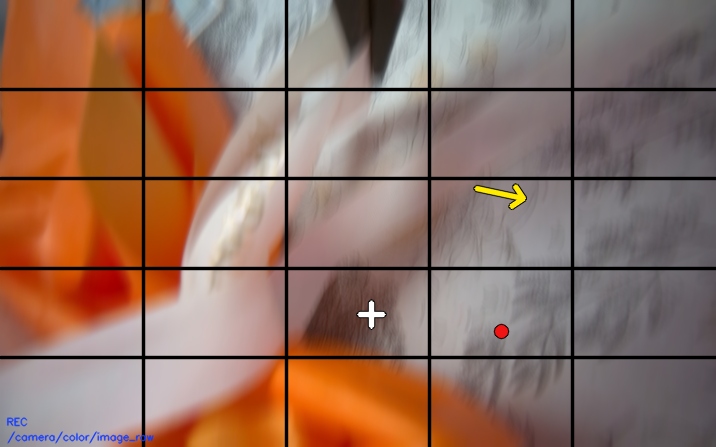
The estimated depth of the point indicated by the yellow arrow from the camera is 0.105 m.
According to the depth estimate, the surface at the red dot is 0.101 m from the camera.
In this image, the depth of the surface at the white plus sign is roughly 0.117 m.
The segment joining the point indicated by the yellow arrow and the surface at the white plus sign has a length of 0.082 m.
